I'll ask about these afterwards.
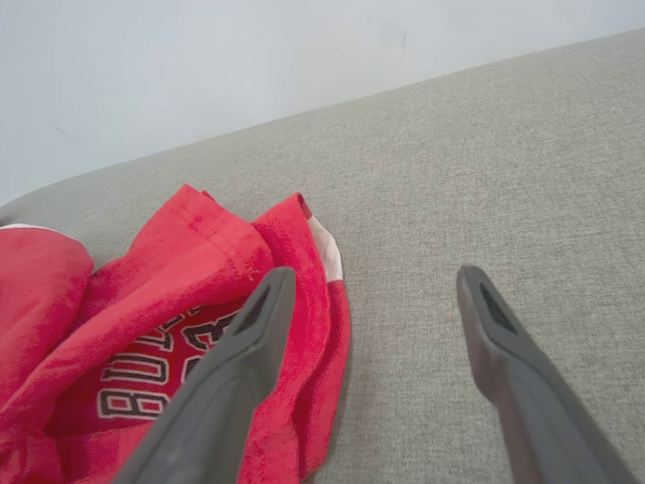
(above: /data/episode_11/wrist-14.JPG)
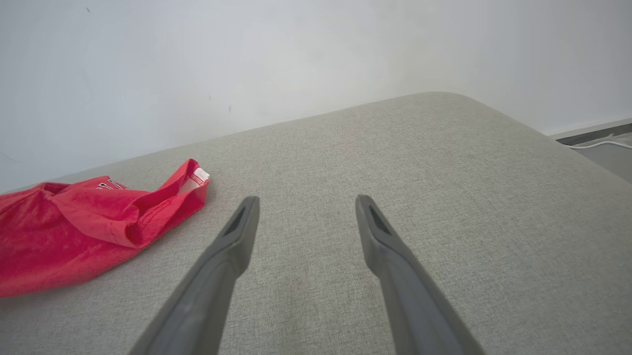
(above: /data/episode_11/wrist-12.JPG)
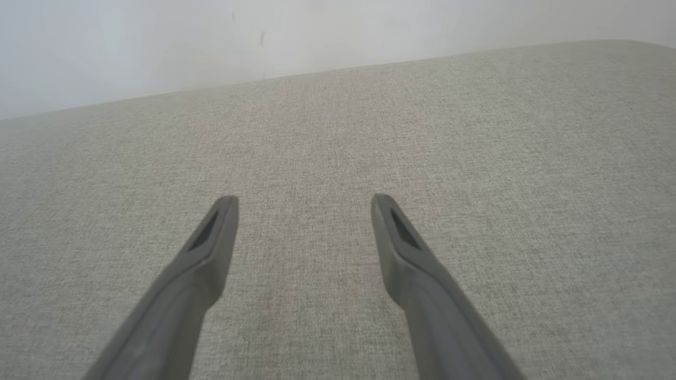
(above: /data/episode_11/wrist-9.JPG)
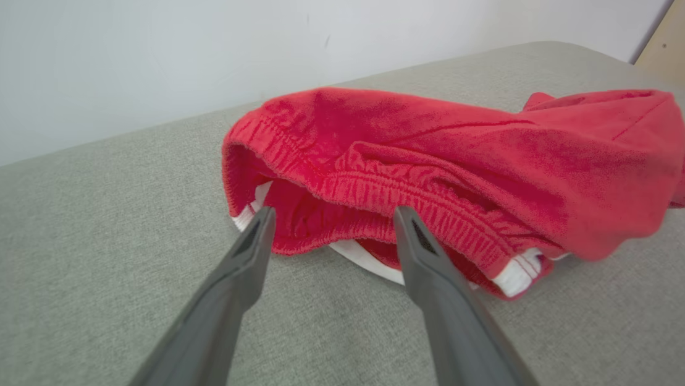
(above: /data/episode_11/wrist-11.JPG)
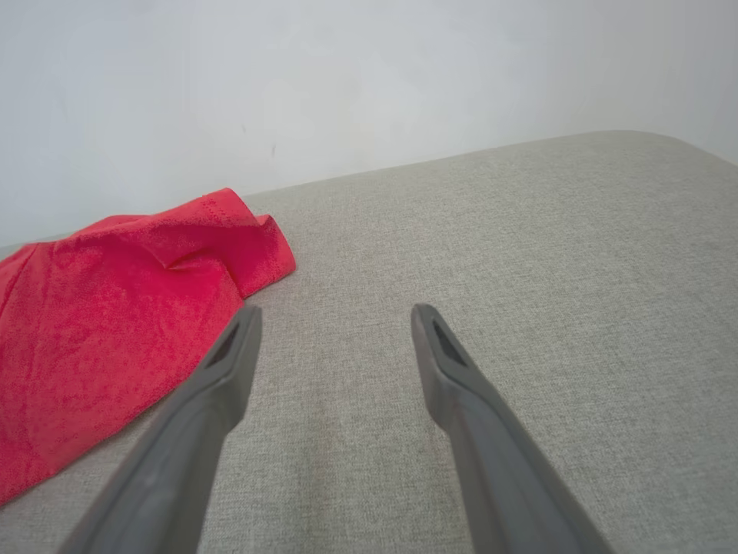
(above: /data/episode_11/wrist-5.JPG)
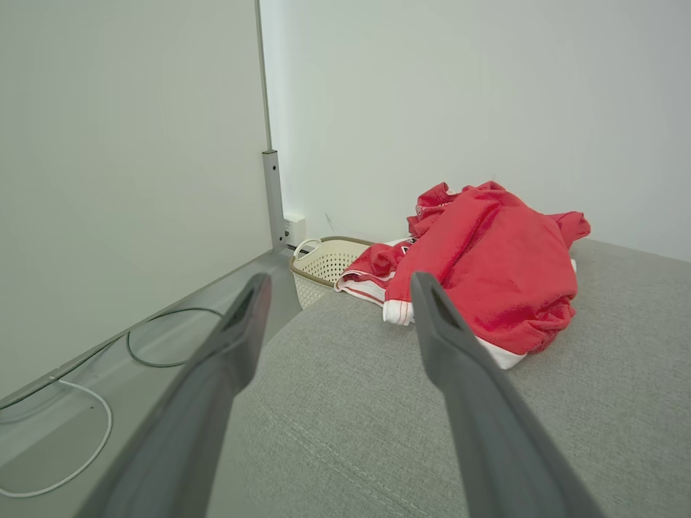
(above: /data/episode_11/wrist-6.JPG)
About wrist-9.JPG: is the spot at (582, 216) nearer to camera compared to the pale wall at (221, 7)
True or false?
True.
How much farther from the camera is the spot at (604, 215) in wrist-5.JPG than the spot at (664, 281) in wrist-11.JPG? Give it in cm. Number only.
8.1
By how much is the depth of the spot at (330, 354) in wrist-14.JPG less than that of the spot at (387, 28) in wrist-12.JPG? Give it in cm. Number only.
32.8
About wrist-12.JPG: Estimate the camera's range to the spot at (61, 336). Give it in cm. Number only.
16.5
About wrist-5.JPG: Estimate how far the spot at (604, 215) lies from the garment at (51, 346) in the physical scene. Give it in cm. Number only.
32.8
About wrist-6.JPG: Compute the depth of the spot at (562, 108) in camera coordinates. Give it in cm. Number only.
57.9
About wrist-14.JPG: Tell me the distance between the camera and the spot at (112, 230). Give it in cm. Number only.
30.5
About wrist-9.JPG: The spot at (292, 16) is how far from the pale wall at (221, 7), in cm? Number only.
9.4
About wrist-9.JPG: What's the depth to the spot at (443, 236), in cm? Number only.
15.5
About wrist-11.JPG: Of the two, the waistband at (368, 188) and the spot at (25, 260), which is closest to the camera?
waistband at (368, 188)
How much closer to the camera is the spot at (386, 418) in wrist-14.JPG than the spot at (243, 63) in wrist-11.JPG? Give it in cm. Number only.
28.3
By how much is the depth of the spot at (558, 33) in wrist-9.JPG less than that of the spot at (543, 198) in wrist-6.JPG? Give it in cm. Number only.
20.3
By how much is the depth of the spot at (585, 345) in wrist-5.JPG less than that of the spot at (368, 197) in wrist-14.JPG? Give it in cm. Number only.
3.5
